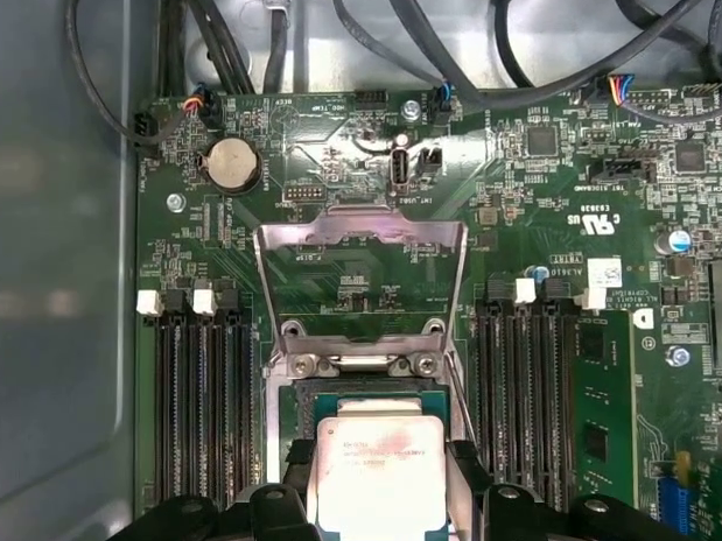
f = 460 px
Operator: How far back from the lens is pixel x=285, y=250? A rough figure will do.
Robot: Around 182 mm.
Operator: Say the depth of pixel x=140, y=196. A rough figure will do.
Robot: Close to 185 mm.
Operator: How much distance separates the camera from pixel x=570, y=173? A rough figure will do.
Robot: It's about 184 mm away.
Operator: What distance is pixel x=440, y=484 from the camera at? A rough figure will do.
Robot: Somewhere near 153 mm.
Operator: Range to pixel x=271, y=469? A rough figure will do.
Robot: 174 mm from the camera.
